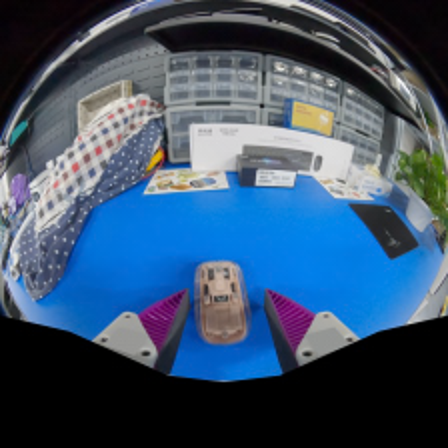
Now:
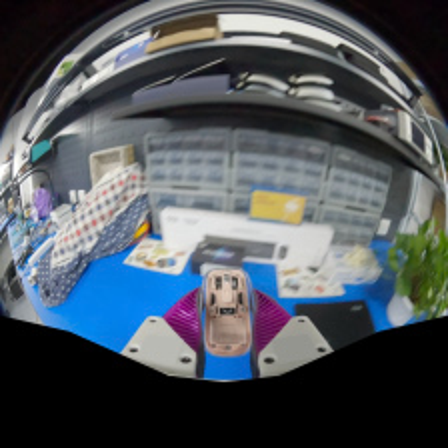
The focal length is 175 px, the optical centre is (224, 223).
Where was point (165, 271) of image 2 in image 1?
[205, 189]
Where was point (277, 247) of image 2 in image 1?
[313, 156]
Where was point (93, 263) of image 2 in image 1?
[95, 208]
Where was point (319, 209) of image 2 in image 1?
[337, 128]
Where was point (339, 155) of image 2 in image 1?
[347, 88]
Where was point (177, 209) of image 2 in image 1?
[206, 123]
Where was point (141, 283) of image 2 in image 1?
[182, 206]
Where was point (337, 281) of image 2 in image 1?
[364, 189]
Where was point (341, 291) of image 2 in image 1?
[370, 197]
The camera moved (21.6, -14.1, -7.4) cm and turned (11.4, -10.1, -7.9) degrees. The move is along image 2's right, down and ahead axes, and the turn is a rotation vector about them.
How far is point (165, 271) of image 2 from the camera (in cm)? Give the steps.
Same point in image 1: (205, 189)
Lens distortion: too large to triangulate
Estimated depth: about 49.1 cm
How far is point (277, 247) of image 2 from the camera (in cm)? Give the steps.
Same point in image 1: (313, 156)
Lens distortion: too large to triangulate
Estimated depth: about 50.5 cm
